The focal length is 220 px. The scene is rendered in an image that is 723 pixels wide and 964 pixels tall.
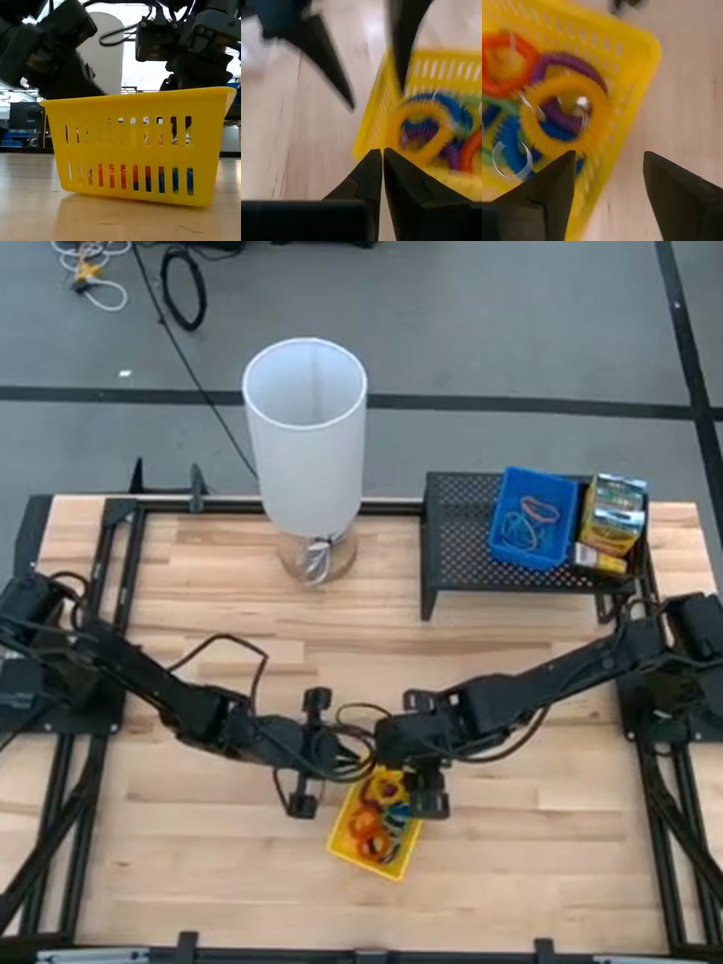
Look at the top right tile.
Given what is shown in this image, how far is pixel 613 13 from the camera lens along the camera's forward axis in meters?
0.156

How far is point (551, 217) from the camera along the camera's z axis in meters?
0.067

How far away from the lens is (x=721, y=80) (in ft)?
0.495

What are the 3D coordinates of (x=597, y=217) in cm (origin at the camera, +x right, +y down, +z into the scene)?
(-0.4, 6.9, 15.4)

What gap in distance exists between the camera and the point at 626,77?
147 millimetres

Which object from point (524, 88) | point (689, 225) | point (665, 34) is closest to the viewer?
point (689, 225)

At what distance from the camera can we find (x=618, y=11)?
0.155 meters

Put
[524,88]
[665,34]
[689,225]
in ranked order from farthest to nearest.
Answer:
1. [665,34]
2. [524,88]
3. [689,225]

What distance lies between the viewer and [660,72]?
6.04 inches

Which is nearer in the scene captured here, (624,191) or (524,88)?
(524,88)

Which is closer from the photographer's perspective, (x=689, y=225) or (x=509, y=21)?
(x=689, y=225)

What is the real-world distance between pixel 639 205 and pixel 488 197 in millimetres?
103

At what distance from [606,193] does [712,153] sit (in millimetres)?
79

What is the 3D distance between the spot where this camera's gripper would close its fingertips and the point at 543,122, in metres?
0.052

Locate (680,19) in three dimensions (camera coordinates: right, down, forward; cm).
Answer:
(5.4, -7.1, 15.3)

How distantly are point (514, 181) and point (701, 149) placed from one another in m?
0.133

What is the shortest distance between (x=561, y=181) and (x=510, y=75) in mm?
105

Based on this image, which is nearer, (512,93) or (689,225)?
(689,225)

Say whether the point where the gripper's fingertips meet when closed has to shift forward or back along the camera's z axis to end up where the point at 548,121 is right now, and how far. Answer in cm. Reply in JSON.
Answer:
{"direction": "forward", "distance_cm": 2.4}

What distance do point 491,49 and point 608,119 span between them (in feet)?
0.313

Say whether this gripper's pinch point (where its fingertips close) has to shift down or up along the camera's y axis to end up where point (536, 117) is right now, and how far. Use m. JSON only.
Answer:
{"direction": "up", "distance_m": 0.021}

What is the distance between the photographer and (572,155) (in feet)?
0.322

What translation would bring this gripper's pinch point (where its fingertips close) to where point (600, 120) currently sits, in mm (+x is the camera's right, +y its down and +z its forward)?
(-8, -19, 25)

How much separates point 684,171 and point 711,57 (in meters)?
0.104

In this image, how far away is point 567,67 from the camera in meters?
0.142

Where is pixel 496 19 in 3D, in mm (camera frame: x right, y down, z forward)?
(-78, -75, 155)

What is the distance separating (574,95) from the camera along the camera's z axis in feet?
0.442
